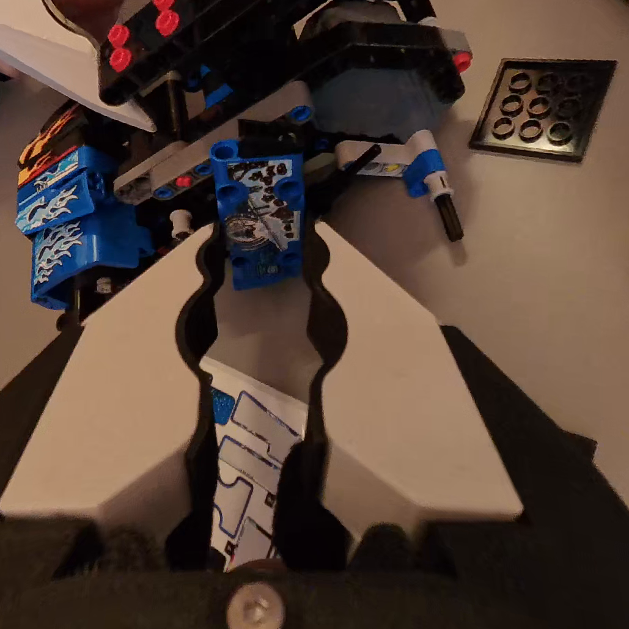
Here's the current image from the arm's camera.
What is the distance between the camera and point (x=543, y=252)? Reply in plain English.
Measured from the camera, point (x=543, y=252) is 0.149 metres away.

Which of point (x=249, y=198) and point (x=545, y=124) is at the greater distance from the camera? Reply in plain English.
Given point (x=249, y=198) and point (x=545, y=124), the farther one from the lens is point (x=545, y=124).

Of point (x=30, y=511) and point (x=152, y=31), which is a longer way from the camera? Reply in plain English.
Between point (x=152, y=31) and point (x=30, y=511), the one that lies farther from the camera is point (x=152, y=31).

